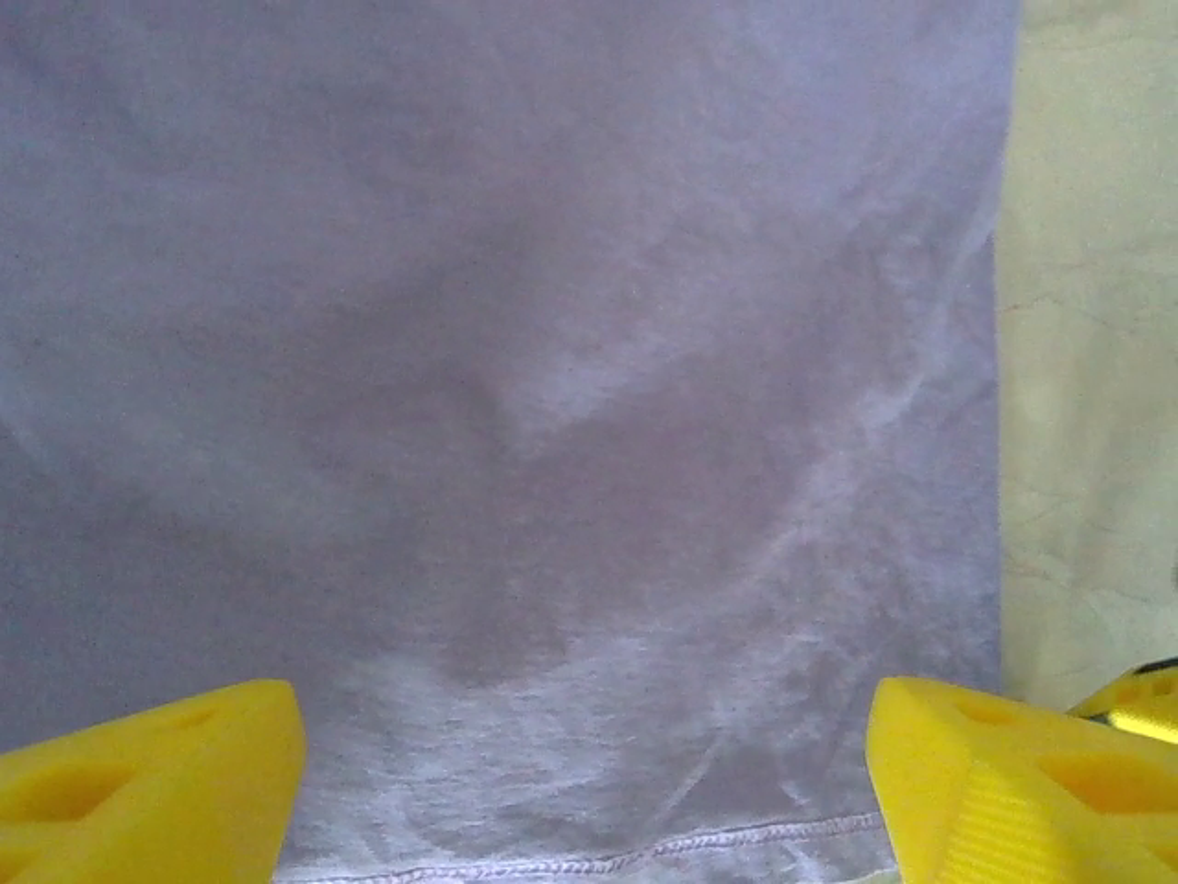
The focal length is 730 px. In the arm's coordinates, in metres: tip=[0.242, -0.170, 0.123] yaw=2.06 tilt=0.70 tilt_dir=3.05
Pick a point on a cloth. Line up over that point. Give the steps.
Cloth: pixel (501, 372)
Where the gripper would land: (413, 622)
Gap right in the image ~ 0.022 m
Gap up in the image ~ 0.067 m
Image right, in the arm's axes = (cos(yaw), sin(yaw)) = (cos(2.06), sin(2.06)) = (-0.470, 0.883)
Image up, in the arm's axes = (-sin(yaw), cos(yaw)) = (-0.883, -0.470)
Move = gap right * image right + gap up * image up = 0.022 * (-0.470, 0.883) + 0.067 * (-0.883, -0.470) = (-0.070, -0.012) m
New position = tip + move = (0.242, -0.170) + (-0.070, -0.012) = (0.172, -0.182) m
Length of the move = sqrt((-0.070)**2 + (-0.012)**2) = 0.071 m
Lined up to begin with (within 0.02 m)? 0.071 >= 0.02, so no
